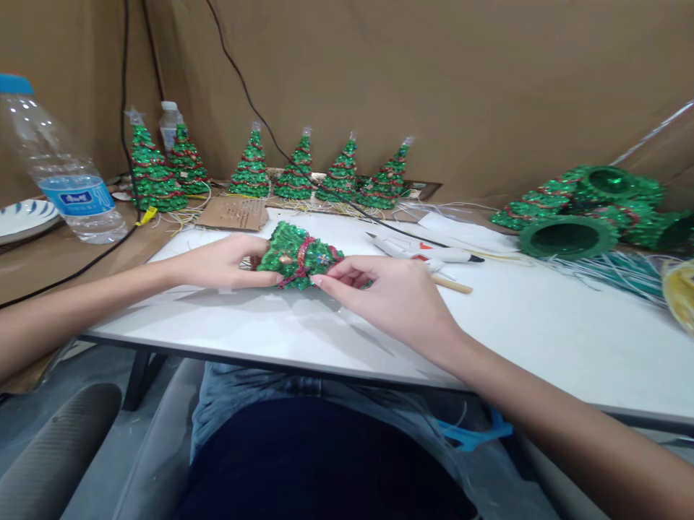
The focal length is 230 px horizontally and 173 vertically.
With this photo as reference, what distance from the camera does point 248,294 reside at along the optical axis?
24.7cm

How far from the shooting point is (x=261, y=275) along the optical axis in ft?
0.630

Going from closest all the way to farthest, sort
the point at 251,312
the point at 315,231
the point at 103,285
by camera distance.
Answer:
the point at 103,285 < the point at 251,312 < the point at 315,231

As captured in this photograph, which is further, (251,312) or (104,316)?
(251,312)

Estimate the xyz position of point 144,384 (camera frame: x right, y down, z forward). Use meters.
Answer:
(-0.640, 0.548, 0.585)

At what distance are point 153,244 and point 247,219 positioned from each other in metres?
0.173

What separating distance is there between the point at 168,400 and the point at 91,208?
1.512 feet

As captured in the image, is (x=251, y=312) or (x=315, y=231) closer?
(x=251, y=312)

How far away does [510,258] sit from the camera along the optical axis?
501mm

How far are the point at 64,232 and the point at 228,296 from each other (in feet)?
1.027

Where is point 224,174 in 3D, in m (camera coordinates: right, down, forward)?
(-0.326, -0.315, 0.557)

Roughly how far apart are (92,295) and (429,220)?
59.3 centimetres

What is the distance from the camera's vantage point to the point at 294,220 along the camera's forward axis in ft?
1.508

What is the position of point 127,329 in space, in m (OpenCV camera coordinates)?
(-0.198, 0.087, 0.161)

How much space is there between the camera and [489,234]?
0.570 meters

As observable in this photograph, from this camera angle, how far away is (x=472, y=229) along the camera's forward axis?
0.569 meters

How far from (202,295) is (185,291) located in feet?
0.076

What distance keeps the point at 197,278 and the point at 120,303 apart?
0.225 ft

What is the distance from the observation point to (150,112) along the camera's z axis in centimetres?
38.9

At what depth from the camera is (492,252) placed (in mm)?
505

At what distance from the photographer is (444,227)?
554mm

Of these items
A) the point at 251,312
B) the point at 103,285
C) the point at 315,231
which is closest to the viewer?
the point at 103,285

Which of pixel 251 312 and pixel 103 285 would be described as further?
pixel 251 312
